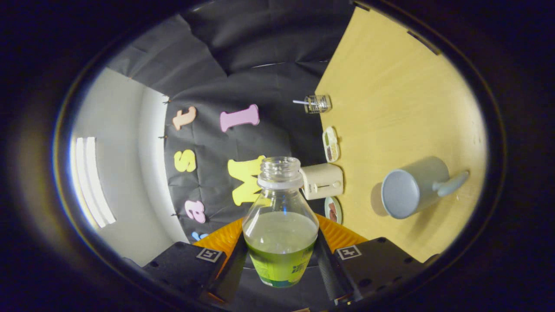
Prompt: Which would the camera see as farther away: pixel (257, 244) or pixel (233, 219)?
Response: Pixel (233, 219).

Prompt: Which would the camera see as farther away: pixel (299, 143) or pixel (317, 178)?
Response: Pixel (299, 143).

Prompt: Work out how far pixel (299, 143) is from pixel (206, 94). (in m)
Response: 0.83 m.

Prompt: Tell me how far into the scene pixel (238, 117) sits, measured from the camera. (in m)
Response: 0.84 m.

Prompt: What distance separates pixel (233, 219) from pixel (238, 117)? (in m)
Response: 0.81 m.

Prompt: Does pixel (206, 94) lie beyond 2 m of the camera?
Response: No.

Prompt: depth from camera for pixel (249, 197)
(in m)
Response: 0.86 m.

